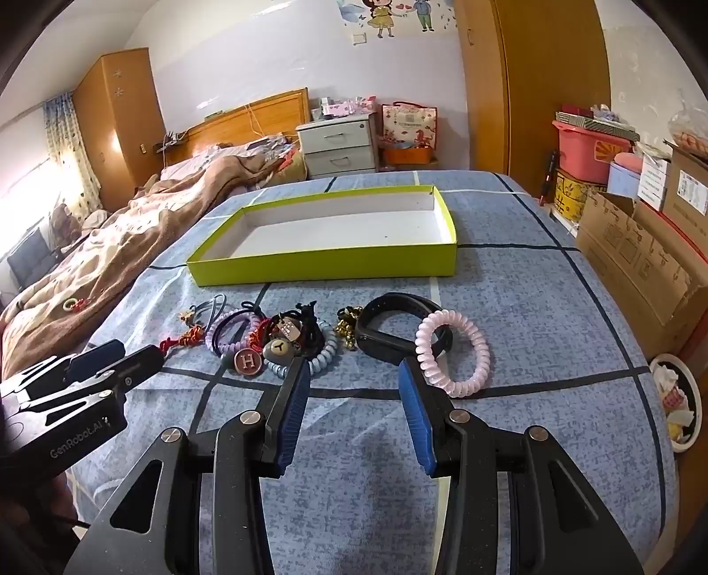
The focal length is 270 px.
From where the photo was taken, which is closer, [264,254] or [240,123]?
[264,254]

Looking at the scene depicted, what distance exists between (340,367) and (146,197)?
184.5 cm

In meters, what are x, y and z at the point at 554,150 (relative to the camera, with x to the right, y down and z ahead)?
(0.817, -0.594, 0.752)

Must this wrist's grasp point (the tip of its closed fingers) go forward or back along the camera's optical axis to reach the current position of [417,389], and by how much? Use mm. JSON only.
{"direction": "back", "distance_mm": 38}

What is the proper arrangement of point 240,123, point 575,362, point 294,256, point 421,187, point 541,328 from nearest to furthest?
point 575,362, point 541,328, point 294,256, point 421,187, point 240,123

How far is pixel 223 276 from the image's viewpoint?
25.9 centimetres

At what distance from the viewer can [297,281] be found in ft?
0.82

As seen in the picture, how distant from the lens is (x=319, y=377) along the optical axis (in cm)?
16.7

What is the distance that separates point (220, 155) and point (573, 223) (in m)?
2.00

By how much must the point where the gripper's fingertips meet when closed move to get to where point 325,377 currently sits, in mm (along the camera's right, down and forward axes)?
(-18, 15, 37)

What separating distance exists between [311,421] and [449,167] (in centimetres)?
192.5

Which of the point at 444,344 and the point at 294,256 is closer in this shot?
the point at 444,344

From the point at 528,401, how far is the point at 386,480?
0.09m

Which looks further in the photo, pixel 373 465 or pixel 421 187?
pixel 421 187

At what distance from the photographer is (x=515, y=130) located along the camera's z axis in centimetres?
77.5

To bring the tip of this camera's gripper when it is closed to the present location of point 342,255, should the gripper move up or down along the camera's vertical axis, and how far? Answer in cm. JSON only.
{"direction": "up", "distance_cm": 7.1}

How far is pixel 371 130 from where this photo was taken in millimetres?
1258

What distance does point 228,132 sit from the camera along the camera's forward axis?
1624 mm

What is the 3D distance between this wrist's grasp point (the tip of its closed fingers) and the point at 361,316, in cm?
6.3

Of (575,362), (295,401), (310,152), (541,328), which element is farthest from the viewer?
(310,152)

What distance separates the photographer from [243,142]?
1.65 metres

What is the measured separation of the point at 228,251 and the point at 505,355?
1.070 feet

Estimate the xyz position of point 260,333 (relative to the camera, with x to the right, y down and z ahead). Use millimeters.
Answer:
(-62, 25, 177)

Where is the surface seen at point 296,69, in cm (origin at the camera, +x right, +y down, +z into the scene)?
(-37.9, -156.1, 135.0)

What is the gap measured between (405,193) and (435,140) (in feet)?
4.78

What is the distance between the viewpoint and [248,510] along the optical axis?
0.04m

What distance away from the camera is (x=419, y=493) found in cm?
10.3
